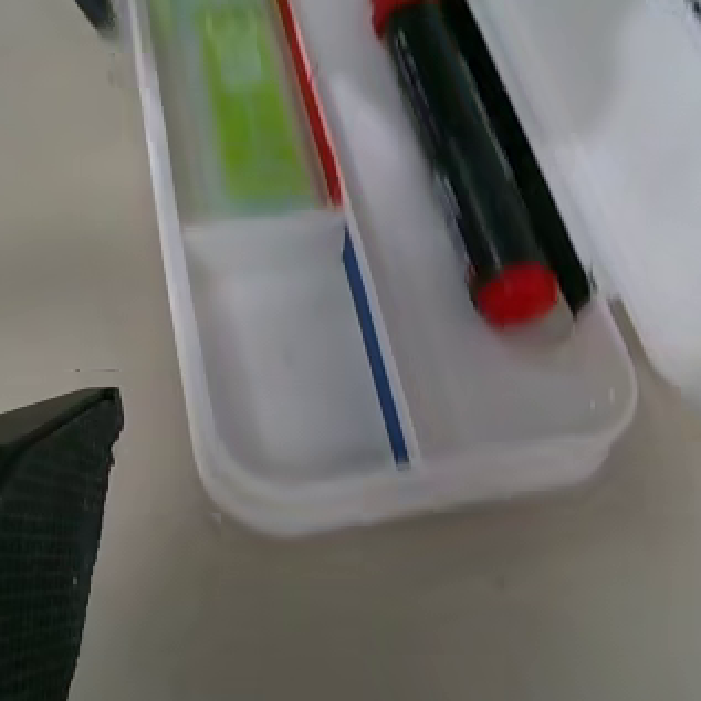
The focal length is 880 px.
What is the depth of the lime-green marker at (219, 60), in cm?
20.9
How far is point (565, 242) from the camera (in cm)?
19.0
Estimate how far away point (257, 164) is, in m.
0.19
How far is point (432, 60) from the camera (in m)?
0.21
